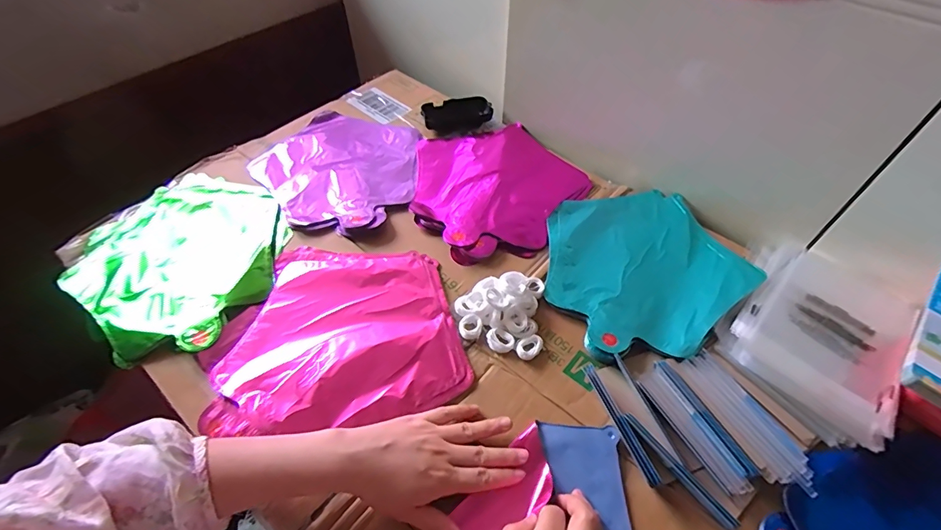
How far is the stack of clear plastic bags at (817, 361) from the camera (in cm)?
47.2
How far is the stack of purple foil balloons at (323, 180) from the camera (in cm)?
63.8
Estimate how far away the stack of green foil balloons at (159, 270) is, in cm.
54.9
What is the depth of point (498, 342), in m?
0.464
